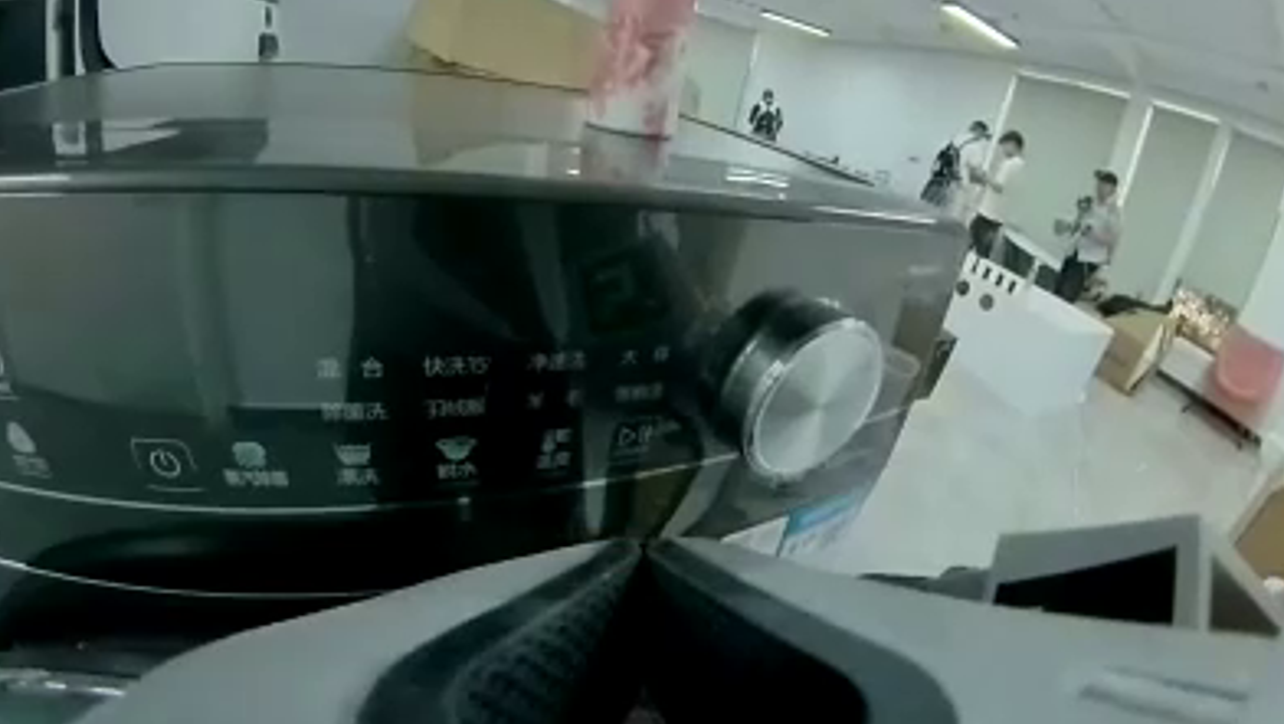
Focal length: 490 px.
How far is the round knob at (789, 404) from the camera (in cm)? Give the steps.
Physical span ≈ 5.8 cm
Endpoints: (751, 465), (847, 316)
Span in the image = √((847 - 751)² + (465 - 316)²) = 177 px
Distance = focal length × physical span / span in the image = 490 × 5.8 / 177 = 16.1 cm
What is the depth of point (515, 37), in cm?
81.5
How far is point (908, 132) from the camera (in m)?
5.083
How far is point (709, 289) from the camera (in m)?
0.144
